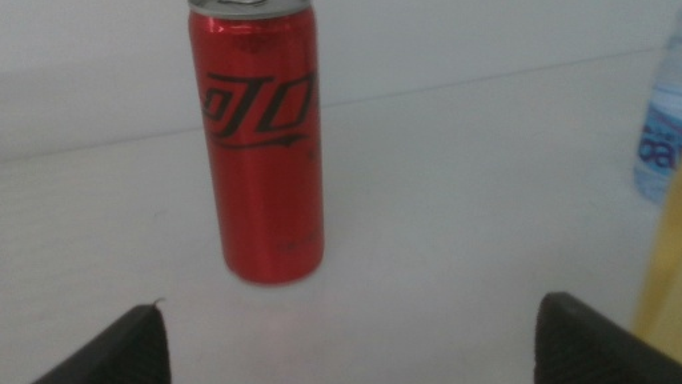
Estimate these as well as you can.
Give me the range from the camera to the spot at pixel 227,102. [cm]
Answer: 25.6 centimetres
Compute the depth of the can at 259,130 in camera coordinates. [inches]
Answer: 10.4 inches
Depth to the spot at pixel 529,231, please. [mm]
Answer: 368 millimetres
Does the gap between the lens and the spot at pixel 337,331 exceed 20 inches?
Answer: no
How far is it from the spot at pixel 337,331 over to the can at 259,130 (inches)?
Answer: 4.3 inches
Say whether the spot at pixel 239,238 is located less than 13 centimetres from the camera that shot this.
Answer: no
